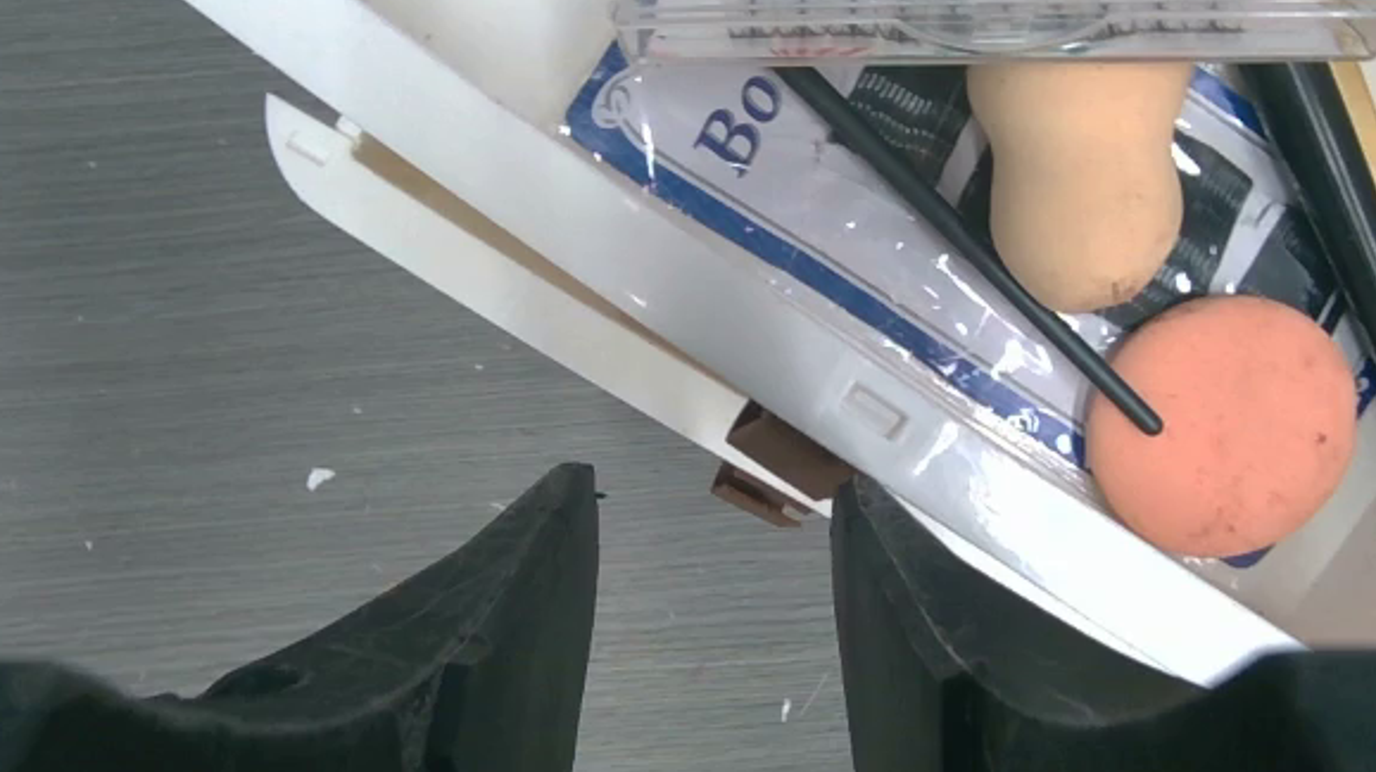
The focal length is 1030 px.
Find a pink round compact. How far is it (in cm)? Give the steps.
Pixel: (1215, 485)
Edges: (1087, 427), (1355, 427)
Size in the image = 1355 − 1087 = 268 px
True size ≈ 5.1 cm
Depth = focal length × true size ÷ size in the image = 1030 × 5.1 ÷ 268 = 19.6 cm
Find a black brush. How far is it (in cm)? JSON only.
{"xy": [894, 176], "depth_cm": 18.9}
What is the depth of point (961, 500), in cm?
14.5
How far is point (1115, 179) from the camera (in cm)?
17.0
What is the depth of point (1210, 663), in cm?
15.2
